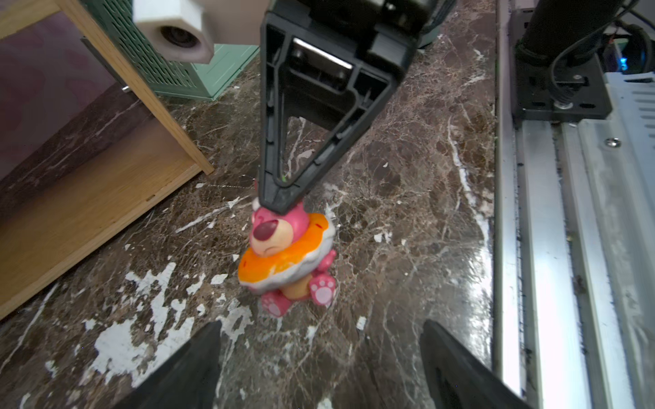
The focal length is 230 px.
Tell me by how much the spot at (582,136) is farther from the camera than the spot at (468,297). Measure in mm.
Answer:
My estimate is 45 millimeters.
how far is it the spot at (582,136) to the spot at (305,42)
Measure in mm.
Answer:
Roughly 265 millimeters in a straight line.
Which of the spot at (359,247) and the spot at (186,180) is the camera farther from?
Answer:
The spot at (186,180), it's more distant.
